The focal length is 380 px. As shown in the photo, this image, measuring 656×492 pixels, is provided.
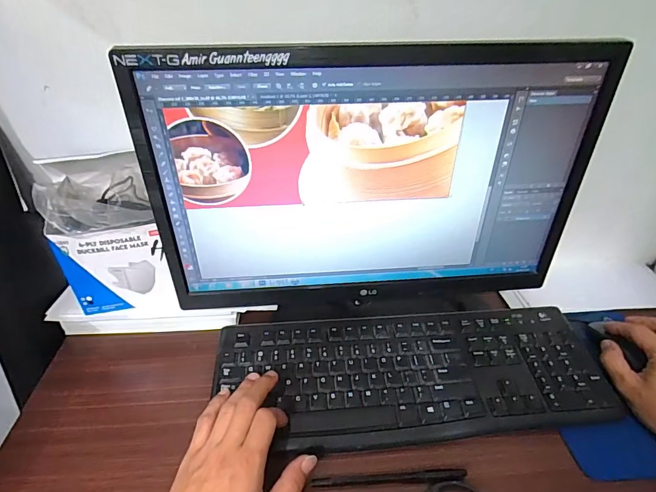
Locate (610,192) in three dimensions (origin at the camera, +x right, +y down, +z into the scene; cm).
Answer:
(43.8, -8.3, 59.2)

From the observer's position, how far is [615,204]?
1.956 ft

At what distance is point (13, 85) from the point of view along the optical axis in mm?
403

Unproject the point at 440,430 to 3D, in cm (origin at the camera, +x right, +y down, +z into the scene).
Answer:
(11.5, 19.0, 39.2)

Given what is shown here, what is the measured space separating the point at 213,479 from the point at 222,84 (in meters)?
0.327

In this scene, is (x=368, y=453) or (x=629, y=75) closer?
(x=368, y=453)

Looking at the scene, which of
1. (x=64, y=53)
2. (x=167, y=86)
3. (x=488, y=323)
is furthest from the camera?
(x=488, y=323)

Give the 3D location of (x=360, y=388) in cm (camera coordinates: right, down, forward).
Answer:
(3.5, 15.7, 42.1)

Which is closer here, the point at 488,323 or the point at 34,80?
the point at 34,80

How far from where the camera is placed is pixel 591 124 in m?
0.365

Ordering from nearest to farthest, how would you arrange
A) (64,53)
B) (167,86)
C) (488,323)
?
(167,86), (64,53), (488,323)

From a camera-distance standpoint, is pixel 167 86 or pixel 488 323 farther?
pixel 488 323

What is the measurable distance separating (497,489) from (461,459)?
38mm

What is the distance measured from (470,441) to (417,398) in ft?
0.208

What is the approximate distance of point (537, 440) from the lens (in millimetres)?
393

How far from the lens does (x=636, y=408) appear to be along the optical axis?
15.89 inches

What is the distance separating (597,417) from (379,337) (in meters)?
0.241

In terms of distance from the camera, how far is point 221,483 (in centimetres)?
31.1

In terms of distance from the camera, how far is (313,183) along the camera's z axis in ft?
1.236

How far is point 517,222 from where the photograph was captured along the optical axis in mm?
426

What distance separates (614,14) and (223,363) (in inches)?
27.07

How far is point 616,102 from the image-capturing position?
54.7 centimetres

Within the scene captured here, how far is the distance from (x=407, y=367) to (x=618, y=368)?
0.236 meters
